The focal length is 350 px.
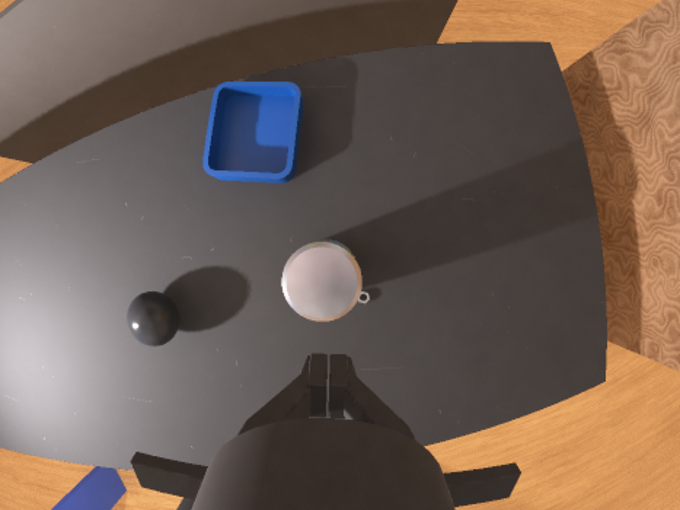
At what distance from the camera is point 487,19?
3.338 ft

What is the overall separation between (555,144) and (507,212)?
12.4 centimetres

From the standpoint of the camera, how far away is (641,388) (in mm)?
1101

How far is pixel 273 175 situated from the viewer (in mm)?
364

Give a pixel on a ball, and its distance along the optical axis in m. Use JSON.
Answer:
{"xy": [153, 318], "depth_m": 0.346}

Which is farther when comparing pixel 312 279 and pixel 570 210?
pixel 570 210

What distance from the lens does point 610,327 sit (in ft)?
1.763

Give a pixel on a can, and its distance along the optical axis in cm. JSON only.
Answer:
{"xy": [322, 280], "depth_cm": 28.0}

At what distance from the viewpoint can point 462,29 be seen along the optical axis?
3.354 ft

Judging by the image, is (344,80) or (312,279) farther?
(344,80)

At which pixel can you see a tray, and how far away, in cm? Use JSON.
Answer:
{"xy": [254, 131], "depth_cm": 39.0}

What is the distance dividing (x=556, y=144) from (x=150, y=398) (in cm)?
65.8

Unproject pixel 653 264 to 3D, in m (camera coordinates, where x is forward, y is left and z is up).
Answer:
(0.407, -0.507, -0.017)

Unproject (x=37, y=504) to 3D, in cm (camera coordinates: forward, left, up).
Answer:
(117.6, 187.1, -156.0)

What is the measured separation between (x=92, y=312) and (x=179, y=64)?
1.959 feet

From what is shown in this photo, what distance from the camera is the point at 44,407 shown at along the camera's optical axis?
420 millimetres

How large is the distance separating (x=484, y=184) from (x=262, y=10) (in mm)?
548

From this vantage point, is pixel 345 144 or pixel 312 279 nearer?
pixel 312 279

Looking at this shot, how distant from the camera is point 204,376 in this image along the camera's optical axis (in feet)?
1.351

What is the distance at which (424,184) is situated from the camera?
39.6cm
